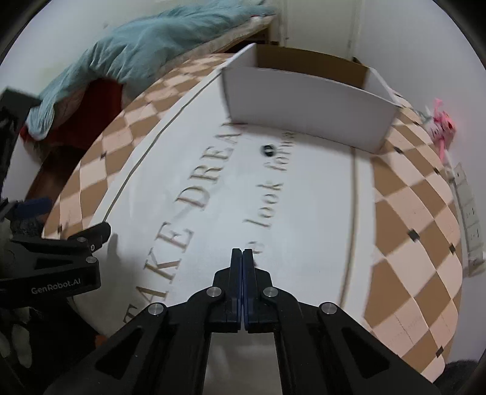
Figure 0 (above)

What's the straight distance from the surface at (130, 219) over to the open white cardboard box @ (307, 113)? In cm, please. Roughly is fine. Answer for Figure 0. 20
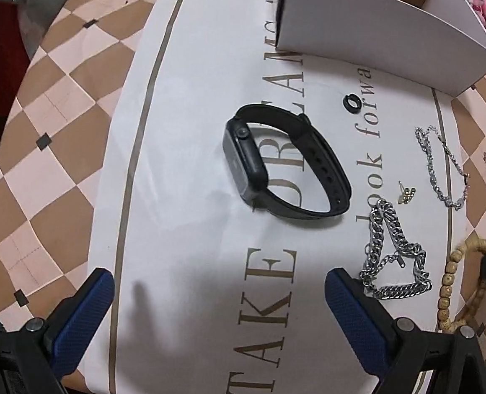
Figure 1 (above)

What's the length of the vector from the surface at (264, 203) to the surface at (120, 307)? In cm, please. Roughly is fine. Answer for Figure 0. 15
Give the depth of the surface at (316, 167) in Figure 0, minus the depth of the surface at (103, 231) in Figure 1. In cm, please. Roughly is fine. 3
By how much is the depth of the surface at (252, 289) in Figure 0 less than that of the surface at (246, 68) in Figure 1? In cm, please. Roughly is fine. 8
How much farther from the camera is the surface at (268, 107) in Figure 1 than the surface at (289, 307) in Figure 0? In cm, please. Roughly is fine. 7
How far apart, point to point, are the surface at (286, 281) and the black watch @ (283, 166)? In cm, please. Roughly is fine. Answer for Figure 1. 7
